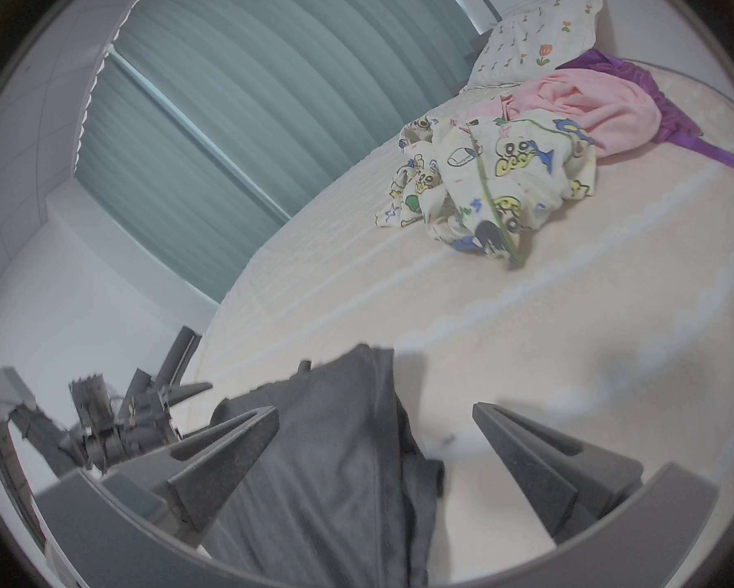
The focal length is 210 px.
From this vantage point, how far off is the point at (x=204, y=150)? 1.149 meters.
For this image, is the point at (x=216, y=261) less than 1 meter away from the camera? No.
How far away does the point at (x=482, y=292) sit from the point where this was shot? 0.145 meters.
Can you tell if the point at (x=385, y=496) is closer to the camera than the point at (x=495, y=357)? Yes.
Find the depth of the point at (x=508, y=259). 0.124 meters.
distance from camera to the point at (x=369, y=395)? 0.126 meters.
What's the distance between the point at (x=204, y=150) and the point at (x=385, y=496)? 1.968 meters.
